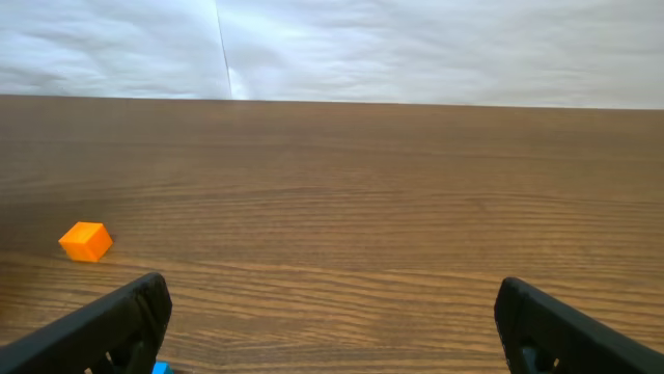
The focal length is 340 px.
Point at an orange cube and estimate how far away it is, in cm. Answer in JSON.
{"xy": [86, 242], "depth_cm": 30.7}
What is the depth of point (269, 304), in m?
0.28
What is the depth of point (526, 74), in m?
0.57
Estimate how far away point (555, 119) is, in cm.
56.0
